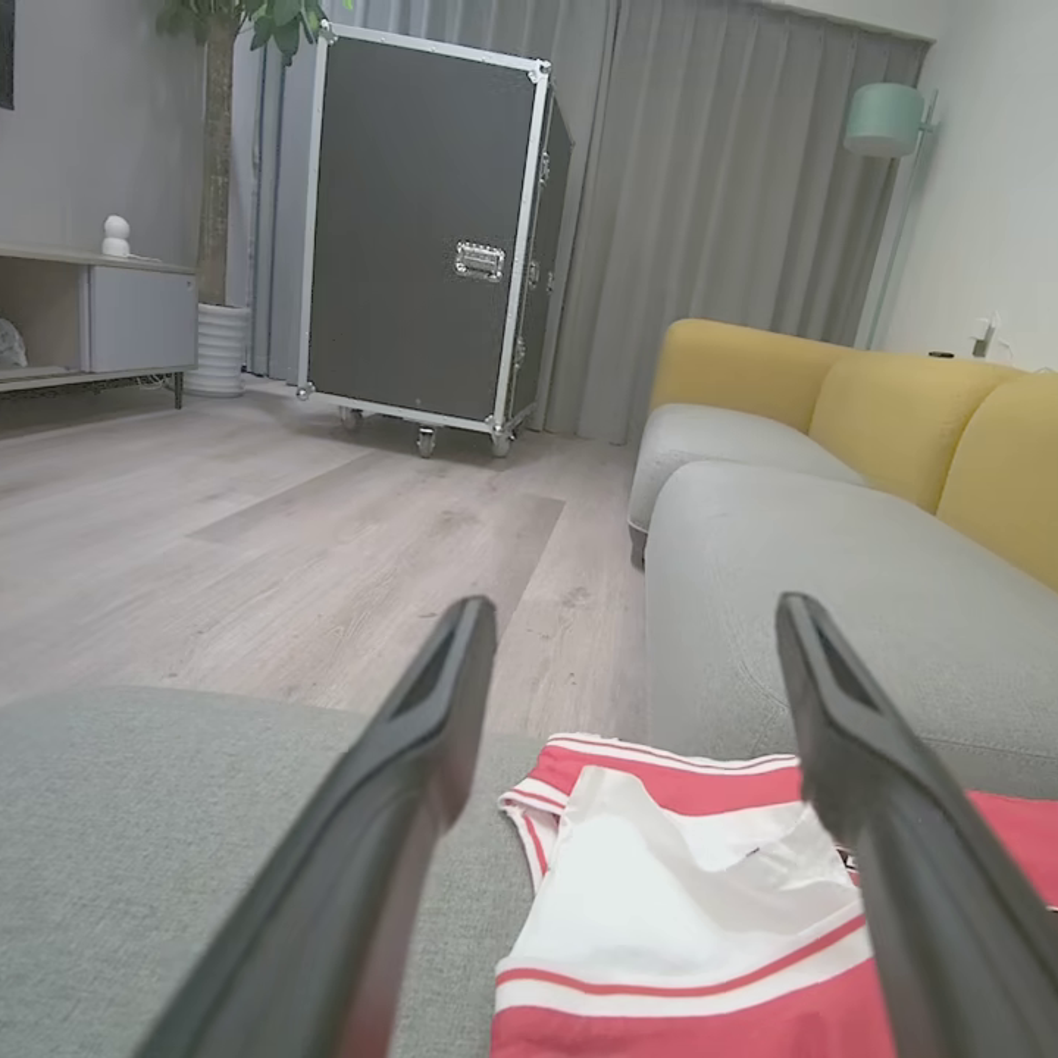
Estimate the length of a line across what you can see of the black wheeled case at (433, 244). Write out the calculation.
Actual size ≈ 74.2 cm
Edges: (309, 235), (538, 253)
Size in the image = √((538 - 309)² + (253 - 235)²) = 230 px
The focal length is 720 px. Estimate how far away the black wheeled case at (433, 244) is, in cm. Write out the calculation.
Distance = focal length · actual size / size in the image = 720 · 74.2 / 230 = 232.3 cm
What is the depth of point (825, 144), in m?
3.29
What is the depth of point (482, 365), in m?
2.46
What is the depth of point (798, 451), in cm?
199.3
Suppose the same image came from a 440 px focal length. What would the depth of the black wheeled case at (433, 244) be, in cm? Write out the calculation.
Distance = focal length · actual size / size in the image = 440 · 74.2 / 230 = 141.9 cm
